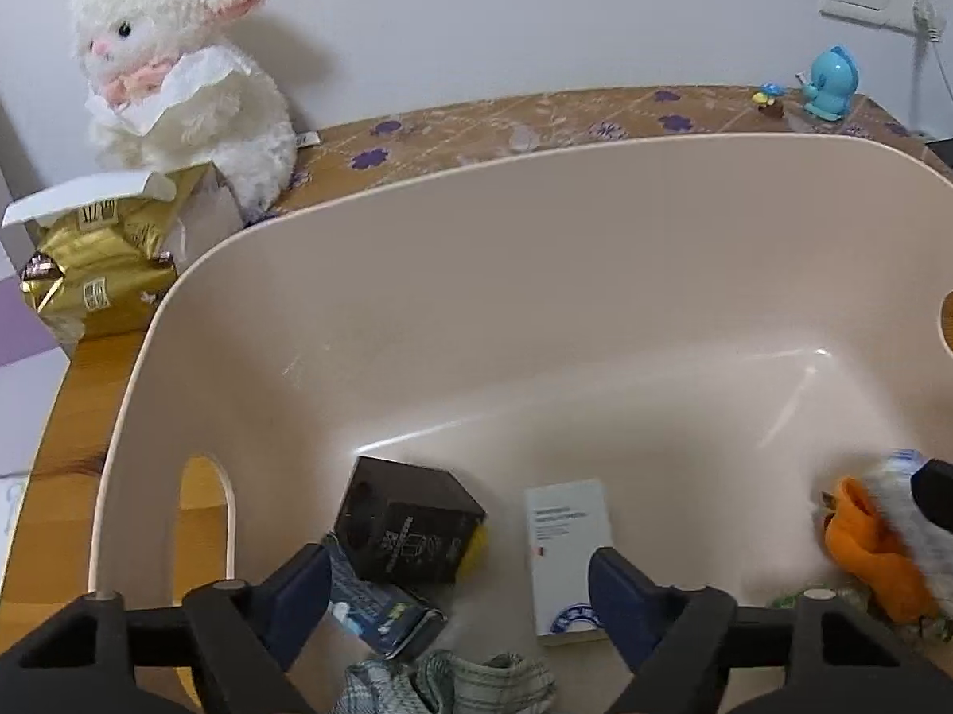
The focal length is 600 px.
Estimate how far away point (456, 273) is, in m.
0.215
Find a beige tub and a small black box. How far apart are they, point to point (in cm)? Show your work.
Beige tub: pixel (705, 324), depth ≈ 25.4 cm
Small black box: pixel (405, 521), depth ≈ 19.3 cm
Offset across the image ≈ 15.0 cm
Depth offset = 25.4 - 19.3 = 6.1 cm
Distance = sqrt(offset across the image^2 + depth offset^2) = sqrt(15.0^2 + 6.1^2) = 16.2 cm
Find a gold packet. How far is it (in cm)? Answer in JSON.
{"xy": [95, 277], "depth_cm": 31.7}
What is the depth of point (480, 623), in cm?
21.0
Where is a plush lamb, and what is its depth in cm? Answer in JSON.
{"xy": [175, 95], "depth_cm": 31.4}
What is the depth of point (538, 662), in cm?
19.8
